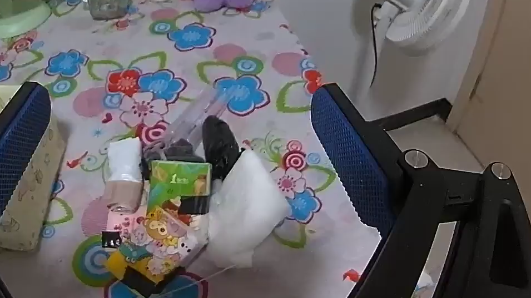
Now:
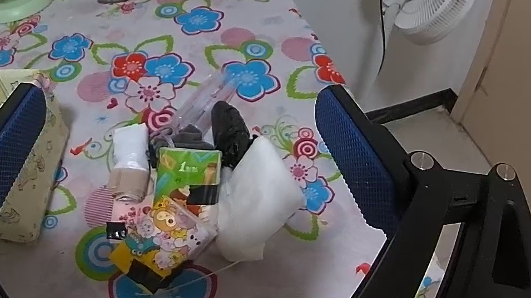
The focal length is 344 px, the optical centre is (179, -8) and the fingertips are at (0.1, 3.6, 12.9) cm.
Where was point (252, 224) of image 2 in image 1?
[241, 232]
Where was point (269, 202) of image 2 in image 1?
[257, 211]
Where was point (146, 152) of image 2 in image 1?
[139, 165]
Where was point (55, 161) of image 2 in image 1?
[53, 174]
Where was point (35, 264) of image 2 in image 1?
[34, 271]
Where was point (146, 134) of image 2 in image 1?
[140, 148]
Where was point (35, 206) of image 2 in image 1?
[33, 216]
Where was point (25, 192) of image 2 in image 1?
[24, 202]
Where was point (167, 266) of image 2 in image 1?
[159, 272]
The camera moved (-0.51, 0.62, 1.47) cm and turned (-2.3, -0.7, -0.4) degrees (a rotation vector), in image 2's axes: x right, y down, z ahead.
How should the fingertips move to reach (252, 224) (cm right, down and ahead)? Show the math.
Same point in image 1: (241, 232)
Lens distortion: too large to triangulate
Estimated depth ≈ 21.1 cm
Right of the camera ≈ 5.5 cm
Down from the camera ≈ 17.5 cm
Offset = (right, down, depth) − fingertips = (5.5, 17.5, 21.1) − (0.1, 3.6, 12.9) = (5.4, 13.9, 8.2) cm
Between the fingers? no
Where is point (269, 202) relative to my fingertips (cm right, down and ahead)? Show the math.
Same point in image 1: (257, 211)
Lens distortion: too large to triangulate
Estimated depth ≈ 21.1 cm
Right of the camera ≈ 6.6 cm
Down from the camera ≈ 15.4 cm
Offset = (right, down, depth) − fingertips = (6.6, 15.4, 21.1) − (0.1, 3.6, 12.9) = (6.5, 11.8, 8.2) cm
Between the fingers? no
